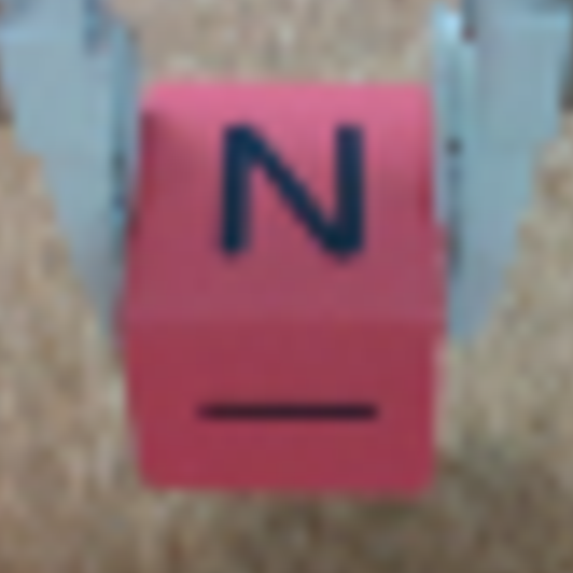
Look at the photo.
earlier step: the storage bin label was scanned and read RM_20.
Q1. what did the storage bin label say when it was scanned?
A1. the storage bin label said RM_20.

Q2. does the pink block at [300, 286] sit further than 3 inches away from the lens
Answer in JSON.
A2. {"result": true}

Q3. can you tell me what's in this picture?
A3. a pinkish-red block with a dark letter n and a dark line on it, between two grey gripper fingers over a blurry brown surface.

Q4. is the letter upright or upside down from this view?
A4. upright

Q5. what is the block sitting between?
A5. two grey gripper fingers

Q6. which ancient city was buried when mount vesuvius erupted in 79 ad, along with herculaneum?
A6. pompeii

